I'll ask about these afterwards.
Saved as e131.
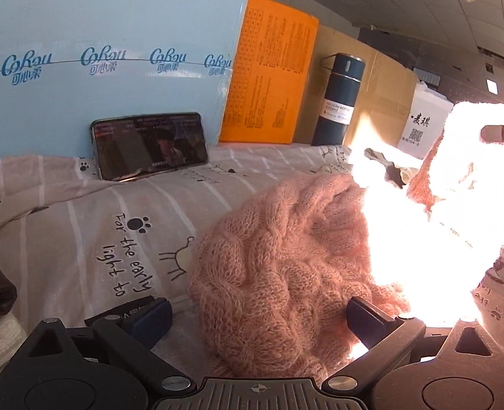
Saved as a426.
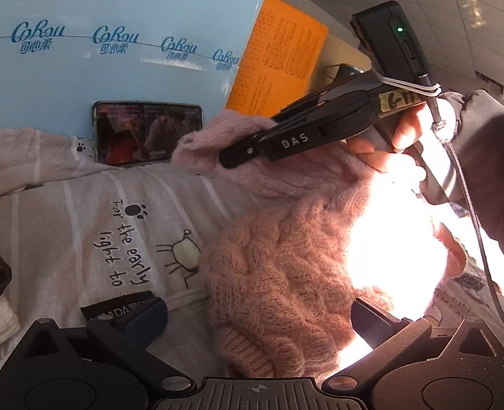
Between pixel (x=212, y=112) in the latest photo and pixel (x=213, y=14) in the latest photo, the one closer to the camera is pixel (x=213, y=14) in the latest photo.
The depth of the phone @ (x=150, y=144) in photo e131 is 31.3 centimeters.
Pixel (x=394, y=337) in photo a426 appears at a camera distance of 7.6 centimeters.
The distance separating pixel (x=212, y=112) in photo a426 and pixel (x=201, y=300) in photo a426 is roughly 30.8 centimeters.
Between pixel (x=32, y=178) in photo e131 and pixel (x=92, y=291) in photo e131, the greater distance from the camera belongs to pixel (x=32, y=178) in photo e131.
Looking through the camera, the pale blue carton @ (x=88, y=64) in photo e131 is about 22.8 centimeters away.
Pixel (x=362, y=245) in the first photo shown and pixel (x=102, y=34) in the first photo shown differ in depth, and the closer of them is pixel (x=362, y=245) in the first photo shown.
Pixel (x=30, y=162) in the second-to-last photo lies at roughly 21.4 centimeters from the camera.
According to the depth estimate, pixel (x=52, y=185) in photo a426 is 18.7 centimeters from the camera.
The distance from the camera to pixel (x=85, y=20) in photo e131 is 20.1 centimeters.
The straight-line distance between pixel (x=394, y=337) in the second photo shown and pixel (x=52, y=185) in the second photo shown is 24.2 centimeters.
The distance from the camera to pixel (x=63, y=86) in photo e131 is 21.8 centimeters.
